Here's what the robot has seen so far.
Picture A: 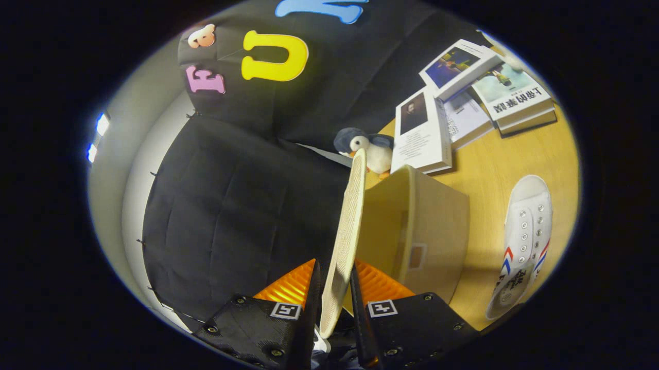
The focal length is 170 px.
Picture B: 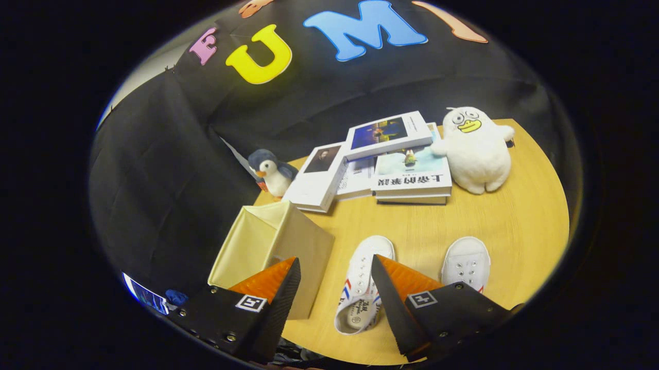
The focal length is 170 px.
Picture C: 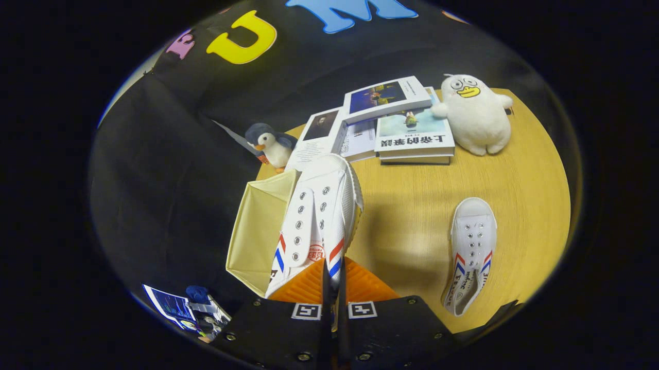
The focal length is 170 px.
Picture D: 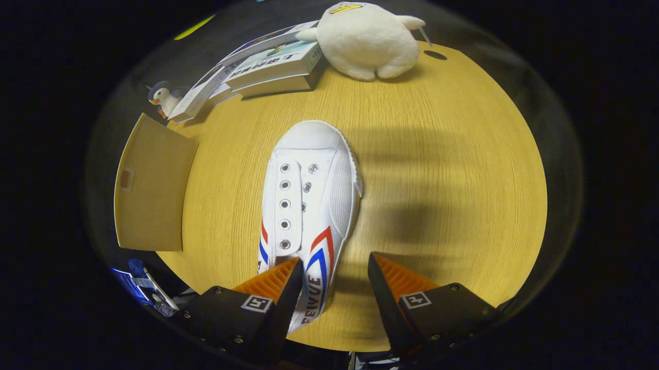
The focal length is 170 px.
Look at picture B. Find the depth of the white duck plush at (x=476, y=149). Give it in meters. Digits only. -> 0.216
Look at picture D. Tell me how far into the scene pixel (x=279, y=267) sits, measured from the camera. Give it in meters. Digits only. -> 0.113
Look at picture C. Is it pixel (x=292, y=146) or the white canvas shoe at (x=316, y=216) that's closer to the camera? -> white canvas shoe at (x=316, y=216)
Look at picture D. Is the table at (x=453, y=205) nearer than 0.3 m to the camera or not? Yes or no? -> Yes.
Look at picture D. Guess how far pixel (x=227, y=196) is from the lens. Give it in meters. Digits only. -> 0.213
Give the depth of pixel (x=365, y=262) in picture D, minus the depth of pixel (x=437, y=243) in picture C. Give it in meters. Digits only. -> -0.105
